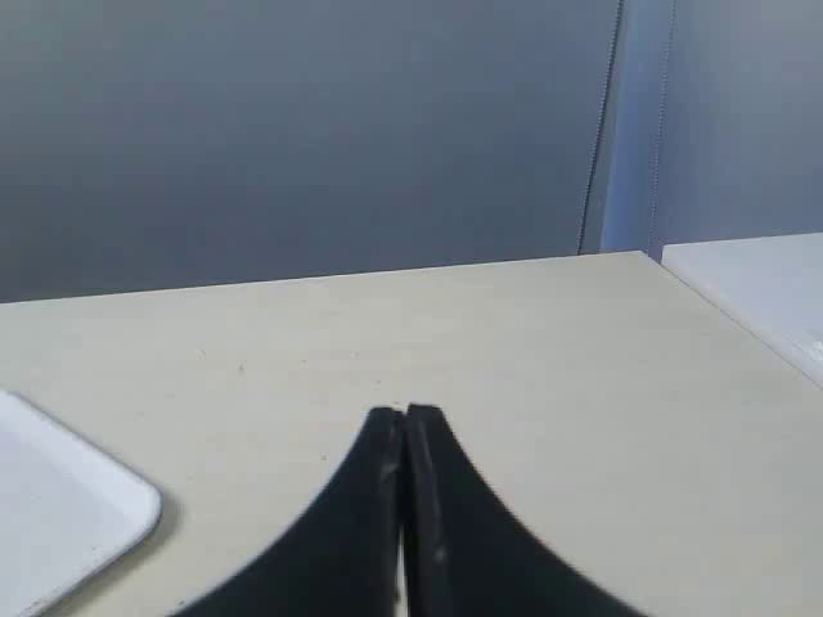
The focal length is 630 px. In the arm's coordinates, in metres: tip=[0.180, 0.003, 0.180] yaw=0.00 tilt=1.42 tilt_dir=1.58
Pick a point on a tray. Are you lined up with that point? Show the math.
Tray: pixel (64, 513)
Spot straight below the gripper: below the picture
Error right in the picture: about -0.219 m
Error up in the picture: about 0.188 m
Picture right, in the arm's axes = (cos(yaw), sin(yaw)) = (cos(0.00), sin(0.00)) = (1.000, 0.000)
Picture up, in the arm's axes = (-sin(yaw), cos(yaw)) = (0.000, 1.000)
Move = error right * picture right + error up * picture up = -0.219 * (1.000, 0.000) + 0.188 * (0.000, 1.000) = (-0.219, 0.188) m
Goal = tip + move = (0.180, 0.003) + (-0.219, 0.188) = (-0.039, 0.191) m
Distance to move = sqrt((-0.219)^2 + 0.188^2) = 0.289 m
Lined up (within 0.02 m)? 0.289 >= 0.02, so no
